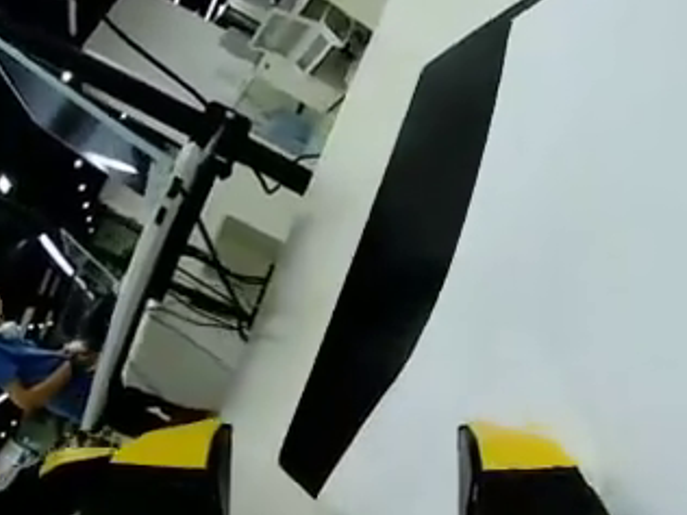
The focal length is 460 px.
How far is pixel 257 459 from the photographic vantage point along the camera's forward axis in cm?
29.8

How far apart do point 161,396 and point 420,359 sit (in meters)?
1.63

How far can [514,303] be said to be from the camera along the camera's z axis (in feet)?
0.53

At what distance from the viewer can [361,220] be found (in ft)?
1.08

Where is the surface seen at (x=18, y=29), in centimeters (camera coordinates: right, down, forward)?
(-30.0, -20.6, 30.6)

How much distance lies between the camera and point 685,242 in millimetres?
105

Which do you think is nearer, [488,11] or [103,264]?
[488,11]

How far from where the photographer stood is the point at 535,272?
0.521ft

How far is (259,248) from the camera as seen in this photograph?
1.90m

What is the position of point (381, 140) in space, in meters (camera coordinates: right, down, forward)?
(0.031, -0.096, 0.367)

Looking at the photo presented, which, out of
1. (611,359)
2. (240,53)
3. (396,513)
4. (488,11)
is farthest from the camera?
(240,53)

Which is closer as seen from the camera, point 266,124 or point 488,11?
point 488,11

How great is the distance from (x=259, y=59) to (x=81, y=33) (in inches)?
89.91

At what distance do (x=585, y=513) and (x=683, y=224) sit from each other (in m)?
0.09

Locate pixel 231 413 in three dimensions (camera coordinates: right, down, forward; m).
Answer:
(-0.100, 0.142, 0.389)

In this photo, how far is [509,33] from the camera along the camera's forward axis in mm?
254

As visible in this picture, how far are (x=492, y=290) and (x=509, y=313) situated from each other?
1.6 cm

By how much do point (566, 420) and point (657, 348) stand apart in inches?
1.36

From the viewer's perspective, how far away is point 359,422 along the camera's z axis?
218 millimetres

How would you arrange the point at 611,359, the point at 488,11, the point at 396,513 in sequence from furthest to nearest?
the point at 488,11 > the point at 396,513 > the point at 611,359

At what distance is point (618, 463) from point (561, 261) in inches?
2.96

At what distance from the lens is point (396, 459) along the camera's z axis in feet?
0.58

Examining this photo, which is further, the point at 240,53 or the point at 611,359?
the point at 240,53
